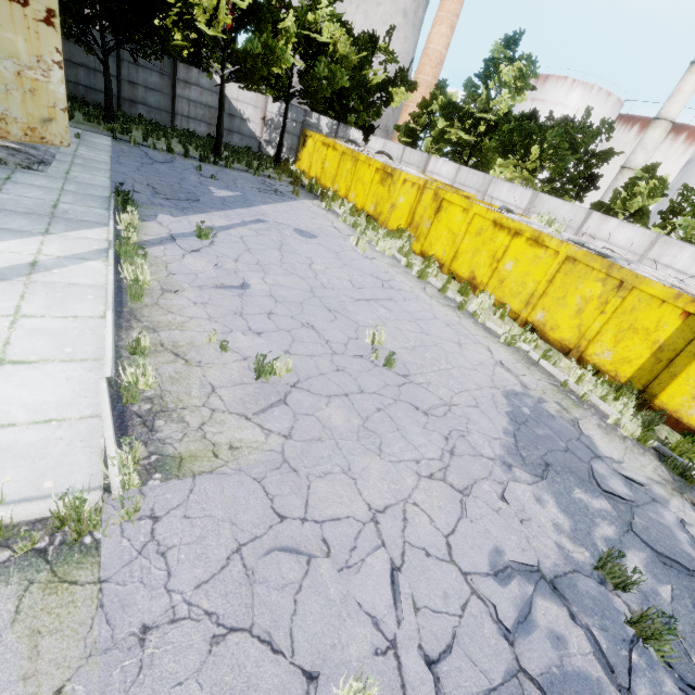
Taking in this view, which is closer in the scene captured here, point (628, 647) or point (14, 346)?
point (628, 647)

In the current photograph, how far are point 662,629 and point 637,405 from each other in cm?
620

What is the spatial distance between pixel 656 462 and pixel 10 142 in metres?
17.5

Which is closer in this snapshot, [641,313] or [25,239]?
[25,239]

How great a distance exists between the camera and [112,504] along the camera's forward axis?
307 cm

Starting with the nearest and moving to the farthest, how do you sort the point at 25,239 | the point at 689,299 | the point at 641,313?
1. the point at 25,239
2. the point at 689,299
3. the point at 641,313

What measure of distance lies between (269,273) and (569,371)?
7.97 m

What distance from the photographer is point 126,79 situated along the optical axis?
2055 centimetres

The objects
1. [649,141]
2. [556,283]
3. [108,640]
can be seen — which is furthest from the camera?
[649,141]

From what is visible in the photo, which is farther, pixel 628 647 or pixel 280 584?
pixel 628 647

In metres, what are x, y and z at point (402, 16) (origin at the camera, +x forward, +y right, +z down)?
(79.69, 12.58, -75.83)

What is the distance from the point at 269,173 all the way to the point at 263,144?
771cm

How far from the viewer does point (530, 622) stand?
3332 mm

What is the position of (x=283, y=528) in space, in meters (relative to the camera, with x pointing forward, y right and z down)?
(3.36, -0.61, 1.75)

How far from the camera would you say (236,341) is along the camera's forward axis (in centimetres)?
560

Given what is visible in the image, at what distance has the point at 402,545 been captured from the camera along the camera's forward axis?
358 centimetres

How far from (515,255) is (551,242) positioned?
1117 mm

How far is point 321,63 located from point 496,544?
84.2 feet

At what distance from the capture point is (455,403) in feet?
20.0

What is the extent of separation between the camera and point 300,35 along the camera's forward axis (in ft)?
61.5

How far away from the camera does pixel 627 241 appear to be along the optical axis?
14.4 metres

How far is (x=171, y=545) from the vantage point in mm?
2941

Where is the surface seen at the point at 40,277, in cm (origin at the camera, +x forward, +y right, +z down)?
(544, -480, -110)
